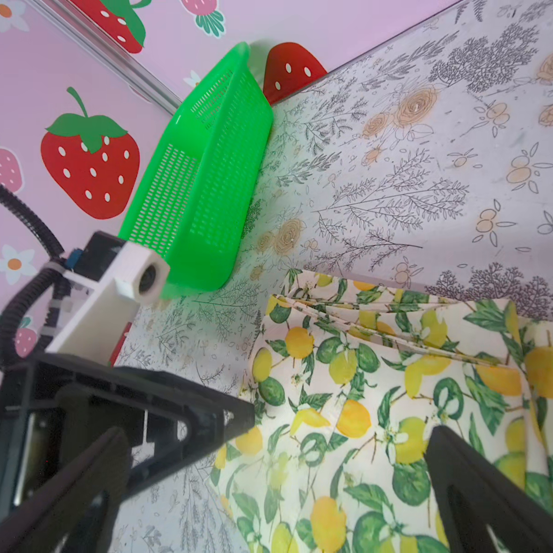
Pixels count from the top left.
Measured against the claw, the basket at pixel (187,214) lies left.
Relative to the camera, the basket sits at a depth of 13 inches.
